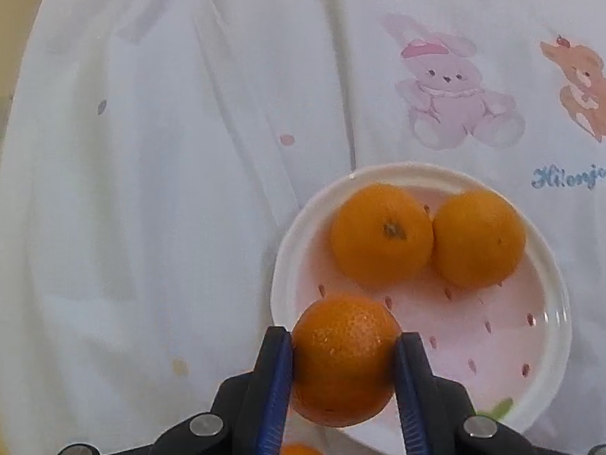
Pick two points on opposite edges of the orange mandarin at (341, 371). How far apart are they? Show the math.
Actual size ≈ 4.1 cm
Endpoints: (334, 427), (351, 294)
Size in the image = sqrt((351 - 334)^2 + (427 - 294)^2) = 134 px
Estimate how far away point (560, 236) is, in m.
0.310
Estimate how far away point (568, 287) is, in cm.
29.3
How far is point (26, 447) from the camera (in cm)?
20.2
